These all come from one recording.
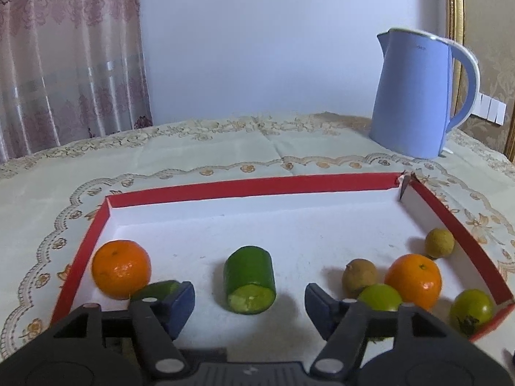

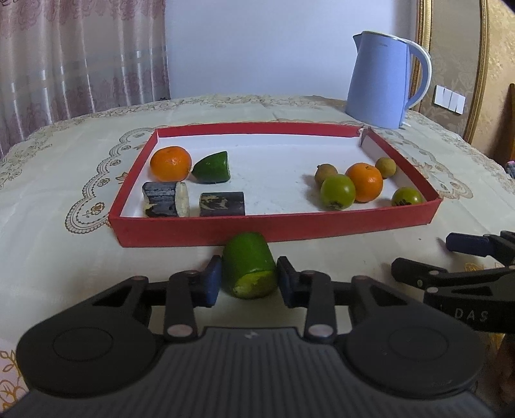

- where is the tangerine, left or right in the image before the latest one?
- Left.
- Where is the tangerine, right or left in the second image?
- Right.
